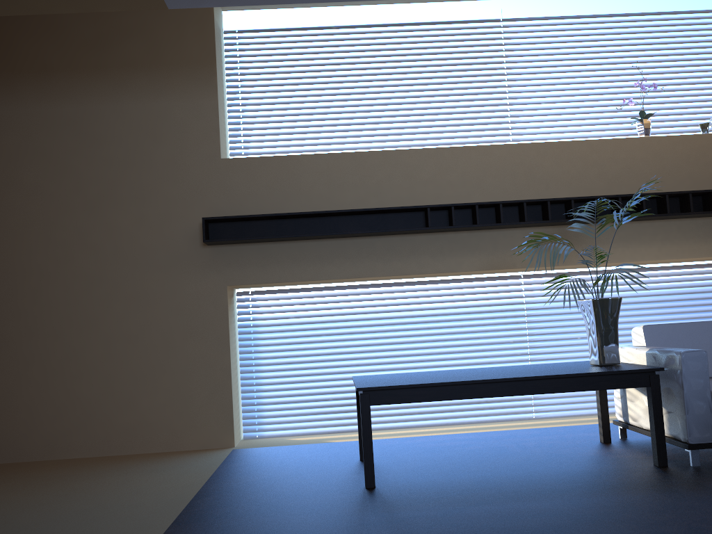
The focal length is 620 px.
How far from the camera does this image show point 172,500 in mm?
3692

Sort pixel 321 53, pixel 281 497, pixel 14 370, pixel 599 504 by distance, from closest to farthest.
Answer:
pixel 599 504 → pixel 281 497 → pixel 14 370 → pixel 321 53

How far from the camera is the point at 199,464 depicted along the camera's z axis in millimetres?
4679

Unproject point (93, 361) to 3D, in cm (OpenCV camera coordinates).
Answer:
(-227, 67, 533)

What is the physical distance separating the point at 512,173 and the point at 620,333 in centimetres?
187

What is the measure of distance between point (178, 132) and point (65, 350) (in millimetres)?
2146

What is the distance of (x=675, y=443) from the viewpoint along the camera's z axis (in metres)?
3.84

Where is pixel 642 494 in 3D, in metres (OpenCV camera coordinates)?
(1.50, 1.11, 3.23)

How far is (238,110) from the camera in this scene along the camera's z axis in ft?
19.3

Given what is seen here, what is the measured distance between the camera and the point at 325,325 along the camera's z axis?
228 inches

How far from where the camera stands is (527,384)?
12.4 feet

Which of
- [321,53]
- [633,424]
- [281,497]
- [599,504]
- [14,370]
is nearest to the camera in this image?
[599,504]

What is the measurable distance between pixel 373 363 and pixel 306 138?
224cm

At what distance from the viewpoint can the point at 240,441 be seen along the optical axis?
18.2 ft

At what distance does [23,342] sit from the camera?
5.32 m

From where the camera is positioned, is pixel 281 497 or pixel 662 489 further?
pixel 281 497

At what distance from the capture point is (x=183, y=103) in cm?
551

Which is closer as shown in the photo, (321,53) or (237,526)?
(237,526)

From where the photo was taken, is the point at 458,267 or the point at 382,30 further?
the point at 382,30

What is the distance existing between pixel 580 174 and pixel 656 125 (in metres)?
1.15

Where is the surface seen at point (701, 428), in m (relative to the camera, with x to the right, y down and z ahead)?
(2.09, 0.88, 3.72)

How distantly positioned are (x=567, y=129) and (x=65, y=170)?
15.4ft

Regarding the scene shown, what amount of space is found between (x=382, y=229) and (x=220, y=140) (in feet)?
5.43
